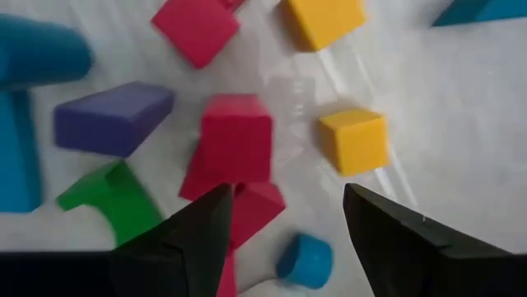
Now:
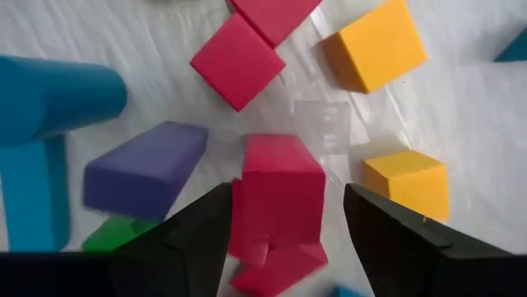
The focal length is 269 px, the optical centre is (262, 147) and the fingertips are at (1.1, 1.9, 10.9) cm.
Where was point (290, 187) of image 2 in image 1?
[244, 131]
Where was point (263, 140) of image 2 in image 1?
[223, 97]
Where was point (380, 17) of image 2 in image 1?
out of view
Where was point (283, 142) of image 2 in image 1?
[242, 98]
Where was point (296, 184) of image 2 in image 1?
[248, 128]
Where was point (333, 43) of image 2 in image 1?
[286, 6]
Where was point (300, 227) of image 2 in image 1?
[254, 165]
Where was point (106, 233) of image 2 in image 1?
[81, 188]
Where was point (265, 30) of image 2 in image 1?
out of view
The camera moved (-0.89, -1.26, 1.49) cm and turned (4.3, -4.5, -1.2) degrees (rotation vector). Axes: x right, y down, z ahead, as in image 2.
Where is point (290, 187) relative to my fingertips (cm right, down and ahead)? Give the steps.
Same point in image 1: (244, 131)
Lens distortion: small
Without the rotation = (244, 131) rotated by (-4.3, 4.5, 1.2) degrees = (265, 151)
Parallax in y = 151 - 187 = -36 px
Pixels from centre = 151 - 147 = 4 px
Depth = (focal length * move down - pixels from centre * move ahead) / parallax = (269 * (-1.26) - 4 * 1.49) / (-36) = (-338.94 - 5.96) / (-36) = -344.9 / (-36) = 9.6 cm
Right of the camera = (x - centre x) * depth / focal length = (290 - 262) * 9.6 / 269 = 1.0 cm
Down from the camera = (y - centre y) * depth / focal length = (187 - 147) * 9.6 / 269 = 1.4 cm
Offset = (right, down, depth) - fingertips = (1.0, 1.4, 9.6) - (1.1, 1.9, 10.9) = (-0.1, -0.5, -1.3) cm
Between the fingers? yes
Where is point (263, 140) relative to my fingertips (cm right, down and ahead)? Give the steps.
Same point in image 1: (223, 97)
Lens distortion: small
Without the rotation = (223, 97) rotated by (-4.3, 4.5, 1.2) degrees = (246, 117)
Parallax in y = 117 - 140 = -23 px
Pixels from centre = 117 - 147 = -30 px
Depth = (focal length * move down - pixels from centre * move ahead) / parallax = (269 * (-1.26) - (-30) * 1.49) / (-23) = (-338.94 - (-44.7)) / (-23) = -294.24 / (-23) = 12.8 cm
Right of the camera = (x - centre x) * depth / focal length = (263 - 262) * 12.8 / 269 = 0.0 cm
Down from the camera = (y - centre y) * depth / focal length = (140 - 147) * 12.8 / 269 = -0.3 cm
Offset = (right, down, depth) - fingertips = (0.0, -0.3, 12.8) - (1.1, 1.9, 10.9) = (-1.1, -2.2, 1.9) cm
Between the fingers? no
